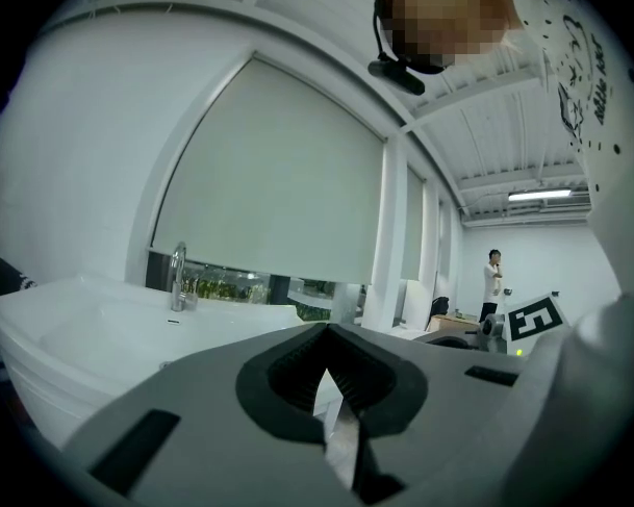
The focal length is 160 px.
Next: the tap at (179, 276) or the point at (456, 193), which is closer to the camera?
The tap at (179, 276)
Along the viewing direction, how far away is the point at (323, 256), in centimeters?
106.3 cm
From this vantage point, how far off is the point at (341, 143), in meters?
1.122 m
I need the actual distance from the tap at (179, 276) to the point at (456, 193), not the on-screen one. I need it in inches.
143.9 in
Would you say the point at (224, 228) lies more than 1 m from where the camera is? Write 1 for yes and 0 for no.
0
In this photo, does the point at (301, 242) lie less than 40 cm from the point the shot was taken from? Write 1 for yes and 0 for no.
0
